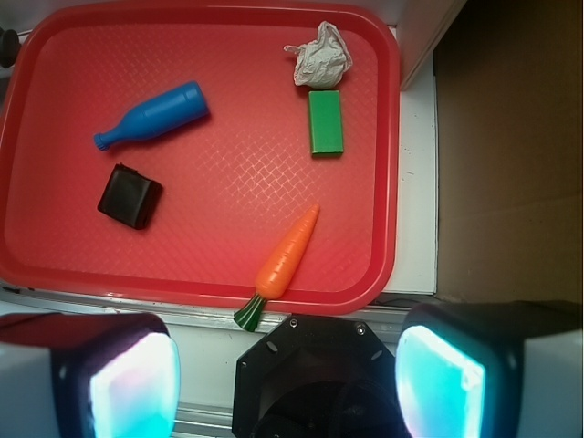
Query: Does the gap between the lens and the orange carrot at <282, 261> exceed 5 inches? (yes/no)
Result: yes
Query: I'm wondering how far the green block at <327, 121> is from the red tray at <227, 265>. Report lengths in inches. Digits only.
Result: 6.6
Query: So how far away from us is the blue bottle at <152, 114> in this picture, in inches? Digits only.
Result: 11.0
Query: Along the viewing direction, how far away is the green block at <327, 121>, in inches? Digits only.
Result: 11.4
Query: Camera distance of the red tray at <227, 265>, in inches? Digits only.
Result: 11.5
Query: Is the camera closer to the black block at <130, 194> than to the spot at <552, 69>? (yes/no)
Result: no
